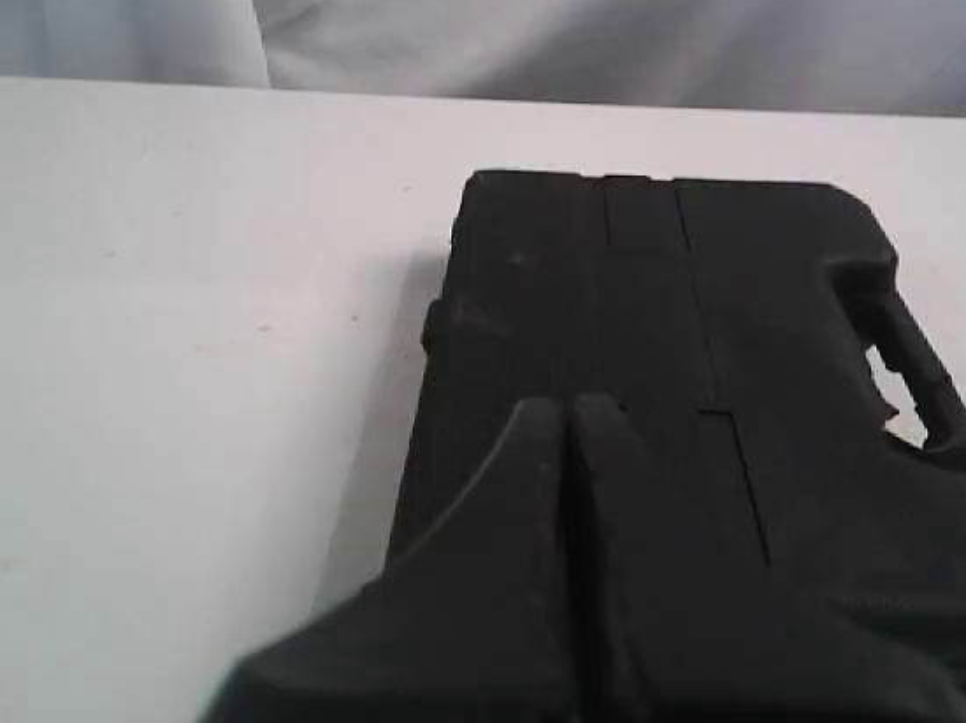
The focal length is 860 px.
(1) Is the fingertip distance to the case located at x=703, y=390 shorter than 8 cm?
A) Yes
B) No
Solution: B) No
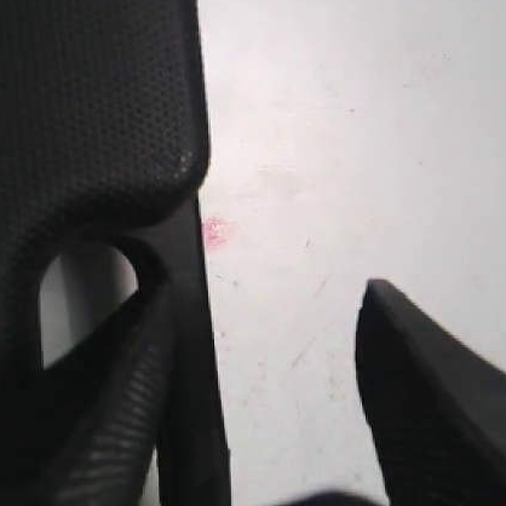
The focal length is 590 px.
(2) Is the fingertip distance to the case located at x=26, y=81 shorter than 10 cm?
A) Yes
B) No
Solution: A) Yes
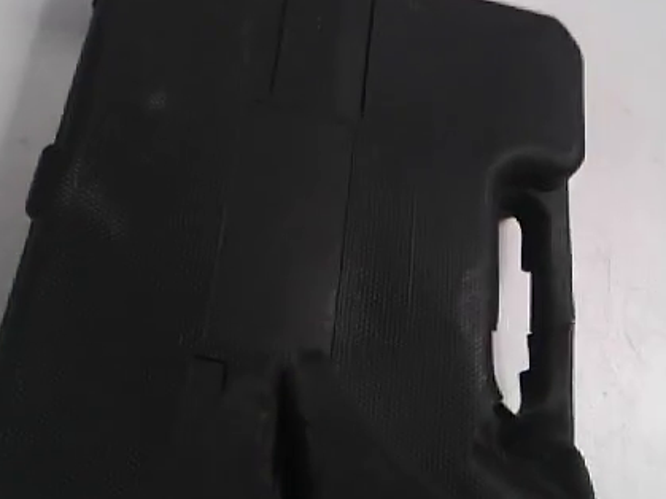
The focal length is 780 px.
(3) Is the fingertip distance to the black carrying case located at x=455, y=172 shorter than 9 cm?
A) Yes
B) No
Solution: B) No
